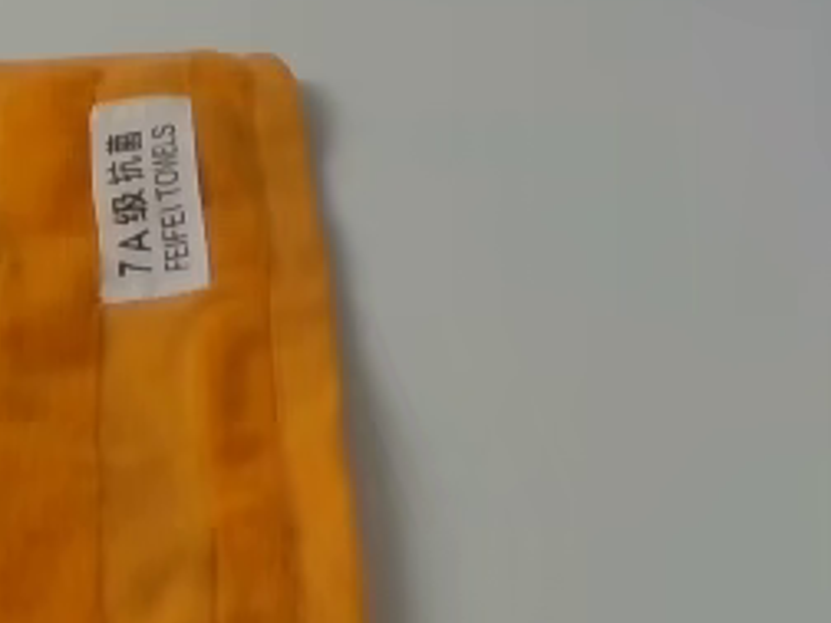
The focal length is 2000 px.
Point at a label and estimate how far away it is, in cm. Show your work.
Location: (146, 196)
Edges: (98, 202), (200, 195)
Size in pixels = √((200 − 98)² + (202 − 195)²) = 102 px
Actual size ≈ 2.6 cm
Depth = focal length × actual size ÷ size in pixels = 2000 × 2.6 ÷ 102 = 51.0 cm
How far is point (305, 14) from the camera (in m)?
0.578
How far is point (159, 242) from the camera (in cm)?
51.2
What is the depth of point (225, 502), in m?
0.456
